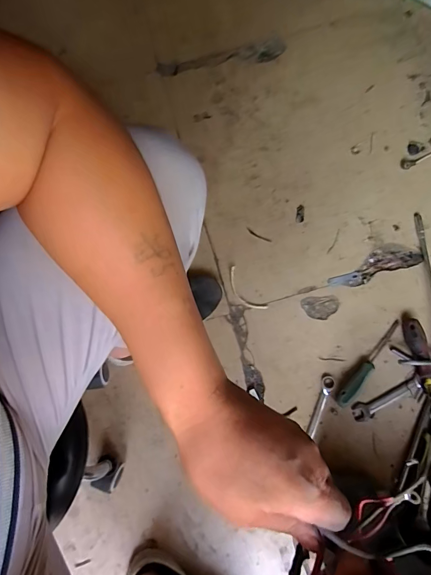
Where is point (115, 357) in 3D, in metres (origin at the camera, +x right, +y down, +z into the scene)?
(-0.182, 0.128, 0.640)

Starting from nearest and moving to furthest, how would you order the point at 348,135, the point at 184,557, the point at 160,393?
1. the point at 160,393
2. the point at 184,557
3. the point at 348,135

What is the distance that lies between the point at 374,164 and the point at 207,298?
0.46 metres

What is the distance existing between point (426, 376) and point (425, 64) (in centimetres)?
69.8

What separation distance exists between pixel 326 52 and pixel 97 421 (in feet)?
3.04

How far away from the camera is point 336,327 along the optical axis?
2.208 feet

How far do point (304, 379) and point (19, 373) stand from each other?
0.49 meters

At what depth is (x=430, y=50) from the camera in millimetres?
816

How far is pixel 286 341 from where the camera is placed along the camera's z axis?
672mm

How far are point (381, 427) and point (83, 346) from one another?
1.797ft

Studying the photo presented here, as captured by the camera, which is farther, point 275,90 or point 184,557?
point 275,90

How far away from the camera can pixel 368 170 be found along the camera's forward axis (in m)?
0.75

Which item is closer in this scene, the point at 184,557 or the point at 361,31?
the point at 184,557

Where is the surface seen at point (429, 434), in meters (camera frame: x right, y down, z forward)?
(0.372, 0.256, 0.609)

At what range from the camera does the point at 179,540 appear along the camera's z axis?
60.7 centimetres

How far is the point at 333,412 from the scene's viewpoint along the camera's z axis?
63.8 cm

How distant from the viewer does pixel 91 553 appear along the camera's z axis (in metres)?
0.61

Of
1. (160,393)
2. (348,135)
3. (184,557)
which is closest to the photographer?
(160,393)

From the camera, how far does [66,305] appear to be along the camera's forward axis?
0.30m

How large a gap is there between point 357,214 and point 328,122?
0.21 m

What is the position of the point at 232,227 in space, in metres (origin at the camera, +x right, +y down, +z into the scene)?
(0.035, -0.121, 0.722)

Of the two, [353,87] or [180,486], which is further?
[353,87]

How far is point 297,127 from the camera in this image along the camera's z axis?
0.77 m
